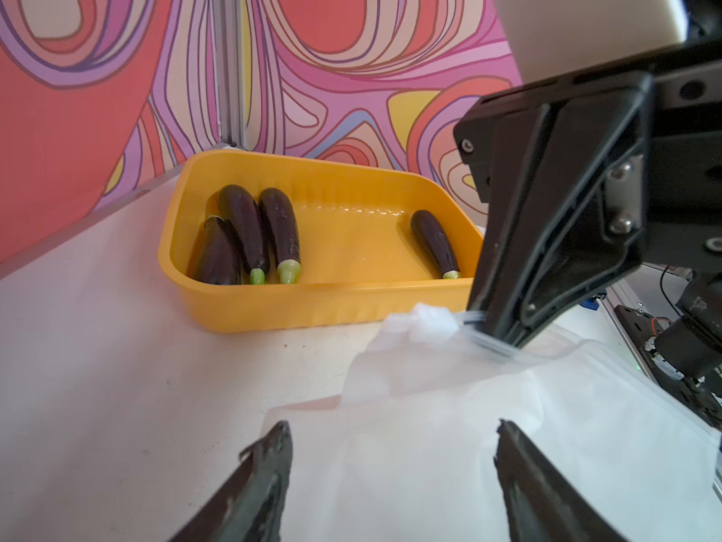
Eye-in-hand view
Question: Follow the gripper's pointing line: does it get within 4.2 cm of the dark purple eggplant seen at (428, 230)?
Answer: no

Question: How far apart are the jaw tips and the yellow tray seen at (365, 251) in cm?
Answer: Roughly 34.3 cm.

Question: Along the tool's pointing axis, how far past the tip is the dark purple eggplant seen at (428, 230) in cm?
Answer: 36.3 cm from the fingertips.

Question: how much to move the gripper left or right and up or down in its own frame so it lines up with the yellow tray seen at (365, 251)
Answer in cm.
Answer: To center the yellow tray seen at (365, 251) on the tool axis, the gripper moves 3.9 cm to the left and 8.8 cm down.

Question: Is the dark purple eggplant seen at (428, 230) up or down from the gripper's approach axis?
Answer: In the end effector's frame, the vertical direction toward the dark purple eggplant seen at (428, 230) is down.

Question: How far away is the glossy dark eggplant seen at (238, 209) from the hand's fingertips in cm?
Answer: The fingertips are 34.2 cm from the glossy dark eggplant seen at (238, 209).

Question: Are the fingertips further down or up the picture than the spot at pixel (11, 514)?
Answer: In the picture, the fingertips appear further up.

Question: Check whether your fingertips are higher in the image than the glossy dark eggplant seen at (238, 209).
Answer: No.

